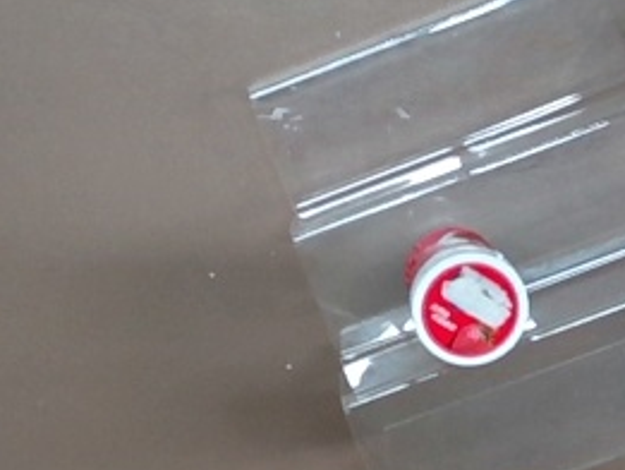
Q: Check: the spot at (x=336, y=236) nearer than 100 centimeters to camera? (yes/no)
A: yes
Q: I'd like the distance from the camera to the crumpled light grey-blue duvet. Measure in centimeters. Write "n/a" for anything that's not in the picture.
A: n/a
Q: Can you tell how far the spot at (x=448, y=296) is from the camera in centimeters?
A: About 40.4 centimeters.
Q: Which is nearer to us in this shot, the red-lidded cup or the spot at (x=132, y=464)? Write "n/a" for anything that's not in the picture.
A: It looks like the red-lidded cup is nearer.
